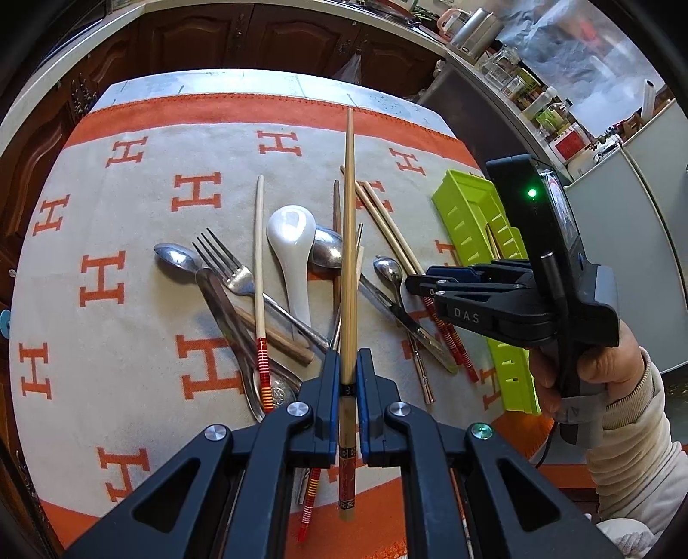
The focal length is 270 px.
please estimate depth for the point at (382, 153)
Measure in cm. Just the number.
31.0

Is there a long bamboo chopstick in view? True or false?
True.

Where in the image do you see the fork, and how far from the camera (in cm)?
(232, 271), 18.7 cm

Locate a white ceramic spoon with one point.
(292, 253)

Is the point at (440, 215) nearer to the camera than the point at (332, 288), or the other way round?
point at (332, 288)

